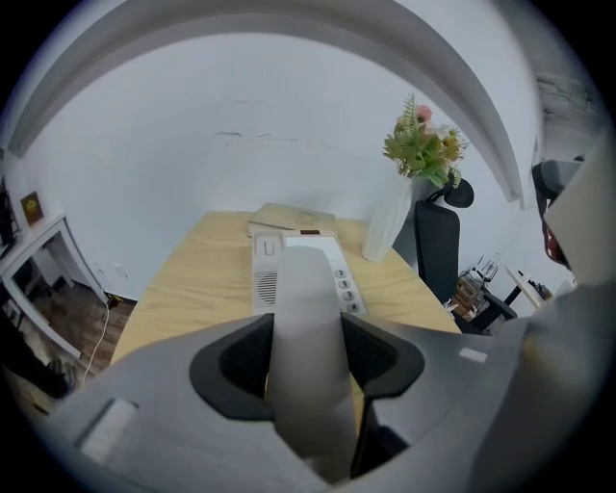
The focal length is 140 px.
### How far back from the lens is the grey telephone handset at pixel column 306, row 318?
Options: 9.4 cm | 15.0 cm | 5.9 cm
9.4 cm

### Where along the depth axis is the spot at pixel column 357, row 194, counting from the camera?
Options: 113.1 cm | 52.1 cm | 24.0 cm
52.1 cm

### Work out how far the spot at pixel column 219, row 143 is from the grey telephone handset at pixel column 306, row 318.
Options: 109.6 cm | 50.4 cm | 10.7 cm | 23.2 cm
50.4 cm

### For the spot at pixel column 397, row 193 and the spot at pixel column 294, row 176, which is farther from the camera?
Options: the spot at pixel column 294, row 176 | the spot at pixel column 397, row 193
the spot at pixel column 294, row 176

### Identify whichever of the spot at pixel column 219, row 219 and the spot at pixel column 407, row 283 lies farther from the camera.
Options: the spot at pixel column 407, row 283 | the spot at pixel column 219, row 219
the spot at pixel column 219, row 219

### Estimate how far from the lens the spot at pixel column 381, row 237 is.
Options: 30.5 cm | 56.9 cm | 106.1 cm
30.5 cm

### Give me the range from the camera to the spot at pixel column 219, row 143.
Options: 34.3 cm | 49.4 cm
34.3 cm

